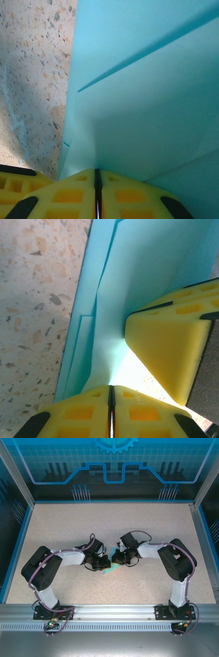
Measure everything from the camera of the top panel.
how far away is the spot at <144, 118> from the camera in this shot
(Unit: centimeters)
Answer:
It's roughly 6.5cm from the lens.
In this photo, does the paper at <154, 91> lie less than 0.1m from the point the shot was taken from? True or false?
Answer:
True.
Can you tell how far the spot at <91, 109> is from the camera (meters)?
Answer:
That's 0.080m.
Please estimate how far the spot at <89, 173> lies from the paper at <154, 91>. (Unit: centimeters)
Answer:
About 4.8cm apart.
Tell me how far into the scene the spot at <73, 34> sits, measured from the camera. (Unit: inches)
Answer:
It's roughly 2.9in from the lens.
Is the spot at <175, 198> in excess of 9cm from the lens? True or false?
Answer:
False.
